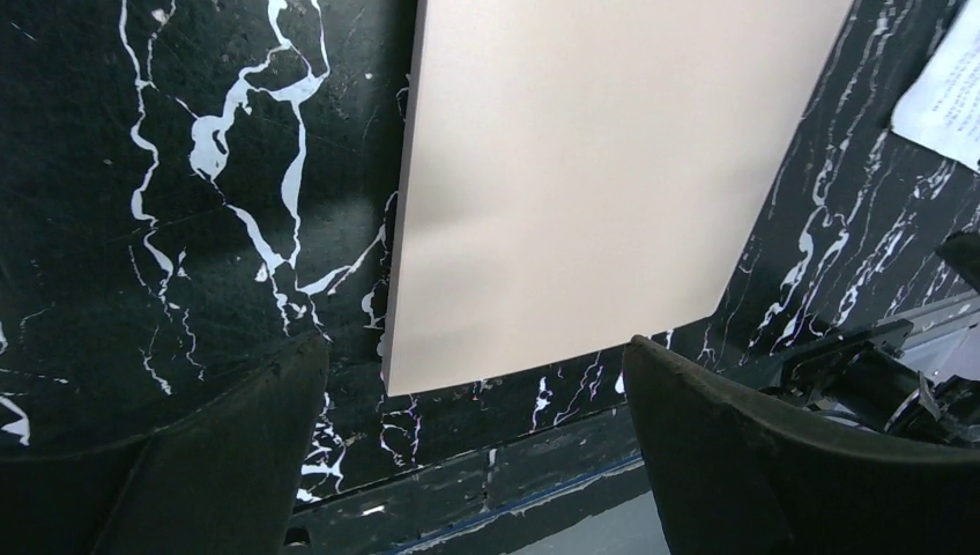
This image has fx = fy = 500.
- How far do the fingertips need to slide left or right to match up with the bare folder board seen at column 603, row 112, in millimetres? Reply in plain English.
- The left/right displacement of the bare folder board seen at column 603, row 112 relative to the tool tip is 57 millimetres right.
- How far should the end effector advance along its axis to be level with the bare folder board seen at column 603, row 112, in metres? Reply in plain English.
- Depth-wise, along the approach, the bare folder board seen at column 603, row 112 lies in front of the fingers by 0.117 metres.
